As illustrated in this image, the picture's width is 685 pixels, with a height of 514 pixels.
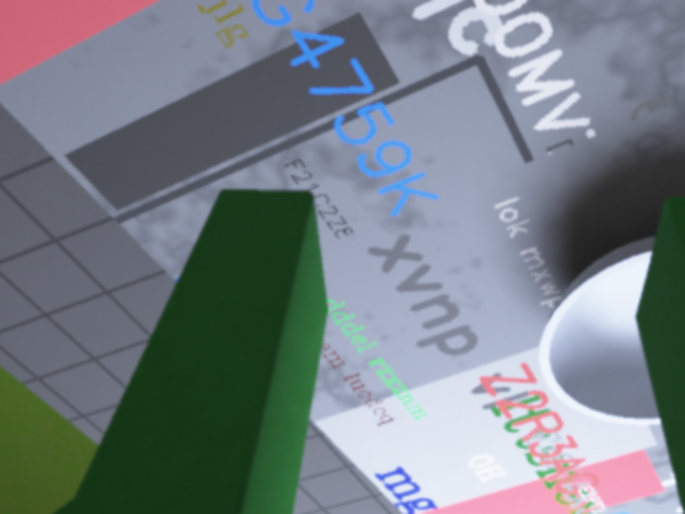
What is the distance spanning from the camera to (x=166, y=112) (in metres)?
0.219

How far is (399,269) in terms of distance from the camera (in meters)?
0.255

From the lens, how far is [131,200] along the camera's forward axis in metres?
0.241

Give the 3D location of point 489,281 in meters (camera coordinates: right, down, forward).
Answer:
(0.051, 0.009, 0.257)

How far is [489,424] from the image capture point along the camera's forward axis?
31.2 cm

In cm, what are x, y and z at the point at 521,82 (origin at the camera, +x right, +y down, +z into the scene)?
(5.0, -4.9, 20.5)

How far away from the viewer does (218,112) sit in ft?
0.714

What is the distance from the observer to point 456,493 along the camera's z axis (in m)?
0.348

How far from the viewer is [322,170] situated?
0.752 ft

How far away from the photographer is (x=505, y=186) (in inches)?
9.03

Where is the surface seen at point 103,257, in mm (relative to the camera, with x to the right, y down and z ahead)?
(-79, 0, 262)

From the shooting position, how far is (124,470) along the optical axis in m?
0.057
